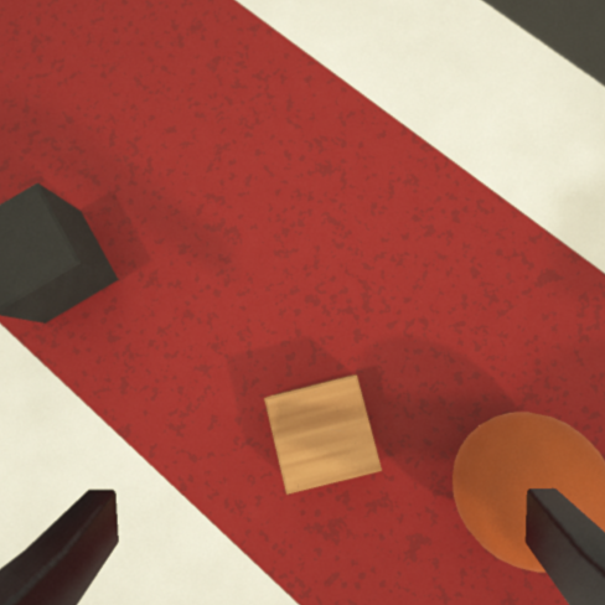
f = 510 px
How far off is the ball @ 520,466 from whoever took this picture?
Roughly 17.7 cm.
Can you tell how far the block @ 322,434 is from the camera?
I'd estimate 20.9 cm.
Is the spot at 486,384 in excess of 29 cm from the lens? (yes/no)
no
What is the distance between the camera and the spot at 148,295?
24.5 cm, roughly.
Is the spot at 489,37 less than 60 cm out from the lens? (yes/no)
yes
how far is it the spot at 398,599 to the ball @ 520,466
I'd say 9.0 cm.
